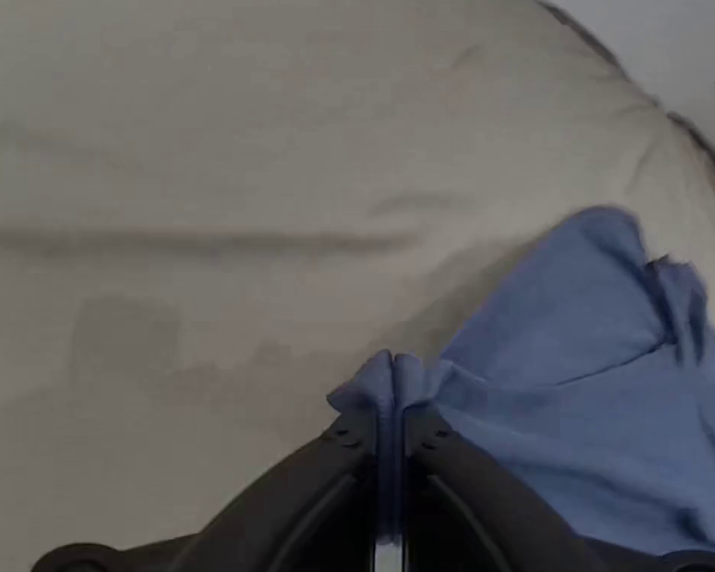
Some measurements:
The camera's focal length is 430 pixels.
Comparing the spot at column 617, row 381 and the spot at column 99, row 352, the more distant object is the spot at column 617, row 381.
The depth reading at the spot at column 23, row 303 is 16 centimeters.
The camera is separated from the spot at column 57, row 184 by 19 centimeters.
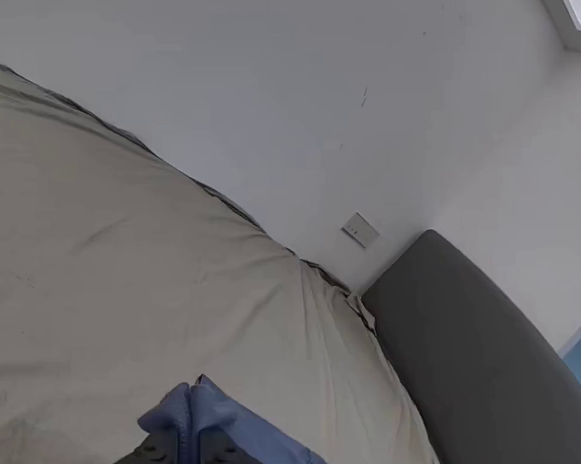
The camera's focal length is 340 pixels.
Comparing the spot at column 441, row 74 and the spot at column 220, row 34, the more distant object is the spot at column 441, row 74.
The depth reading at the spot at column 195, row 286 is 63 centimeters.
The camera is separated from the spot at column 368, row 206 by 146 centimeters.
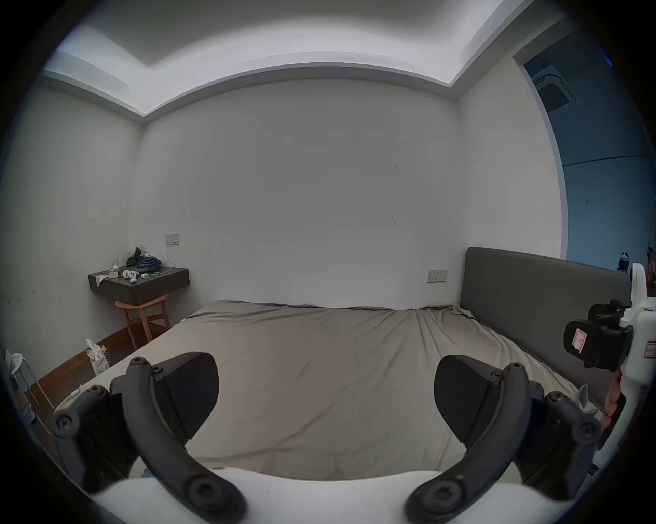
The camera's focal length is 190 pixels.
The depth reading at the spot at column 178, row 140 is 119 centimeters.
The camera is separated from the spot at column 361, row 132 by 119 centimeters.
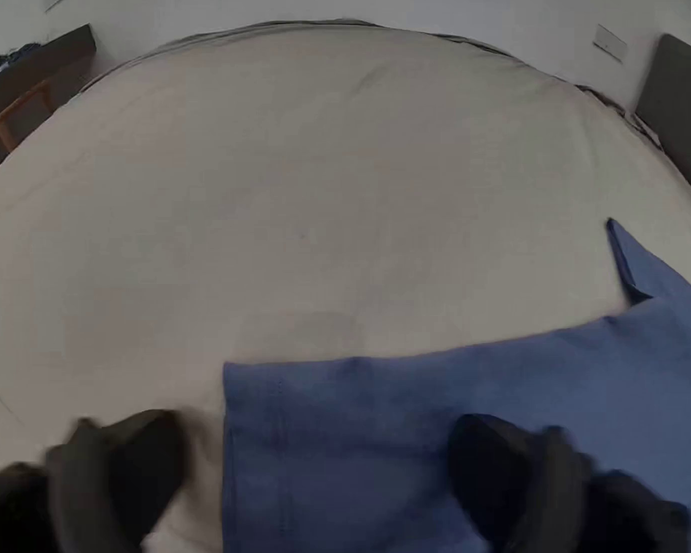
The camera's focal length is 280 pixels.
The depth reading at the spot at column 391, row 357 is 10 centimeters.
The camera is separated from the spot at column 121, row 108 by 27 centimeters.
